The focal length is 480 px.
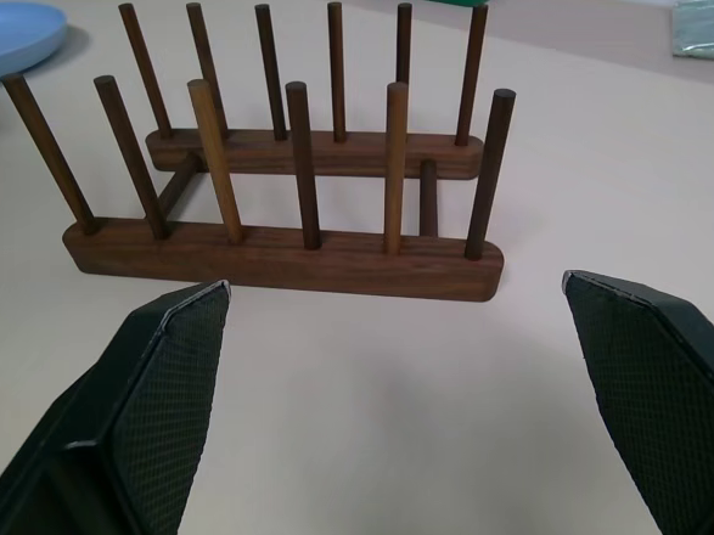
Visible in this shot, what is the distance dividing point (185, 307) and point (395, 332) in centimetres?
13.9

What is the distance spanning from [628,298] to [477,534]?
96 millimetres

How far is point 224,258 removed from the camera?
223mm

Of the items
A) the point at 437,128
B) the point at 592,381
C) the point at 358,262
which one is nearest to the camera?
the point at 592,381

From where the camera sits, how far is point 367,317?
0.216 metres

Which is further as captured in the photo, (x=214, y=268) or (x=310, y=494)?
(x=214, y=268)

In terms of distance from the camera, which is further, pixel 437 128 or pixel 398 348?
pixel 437 128

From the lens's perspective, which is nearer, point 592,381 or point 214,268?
point 592,381

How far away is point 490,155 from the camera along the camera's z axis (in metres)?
0.178

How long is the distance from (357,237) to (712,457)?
0.178 meters

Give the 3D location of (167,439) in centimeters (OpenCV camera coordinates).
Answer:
(-2.8, 2.5, 7.0)

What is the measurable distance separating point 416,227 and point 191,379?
193 mm

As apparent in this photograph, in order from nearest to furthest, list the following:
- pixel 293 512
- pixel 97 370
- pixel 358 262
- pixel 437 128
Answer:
1. pixel 97 370
2. pixel 293 512
3. pixel 358 262
4. pixel 437 128

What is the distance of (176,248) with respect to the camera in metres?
0.225

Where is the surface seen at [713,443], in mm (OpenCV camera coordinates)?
(46, 22, 61)

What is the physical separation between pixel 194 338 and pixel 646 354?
0.073m

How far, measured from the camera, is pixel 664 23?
49.0cm

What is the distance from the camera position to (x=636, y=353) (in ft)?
0.253

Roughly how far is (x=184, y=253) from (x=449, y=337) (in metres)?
0.127

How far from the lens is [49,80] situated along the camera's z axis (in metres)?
0.412

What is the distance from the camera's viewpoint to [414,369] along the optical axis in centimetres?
19.3

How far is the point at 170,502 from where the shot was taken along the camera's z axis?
0.071m

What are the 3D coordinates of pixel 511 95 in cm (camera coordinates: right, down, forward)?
(5.3, -5.9, 16.3)
